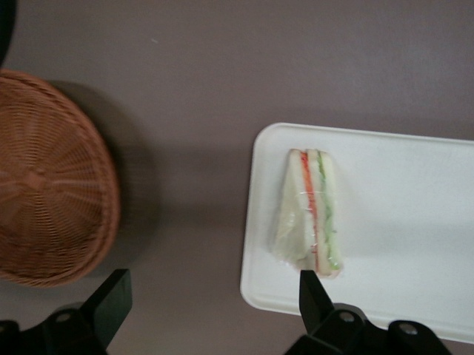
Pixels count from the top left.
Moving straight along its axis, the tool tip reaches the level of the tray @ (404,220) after 0.193 m.
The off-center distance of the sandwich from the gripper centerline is 0.101 m to the right.
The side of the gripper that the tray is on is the right.
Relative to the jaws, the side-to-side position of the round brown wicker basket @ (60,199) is 0.242 m to the left.
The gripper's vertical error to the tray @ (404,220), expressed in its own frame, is 0.029 m down.
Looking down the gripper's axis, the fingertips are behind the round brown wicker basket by 0.246 m.
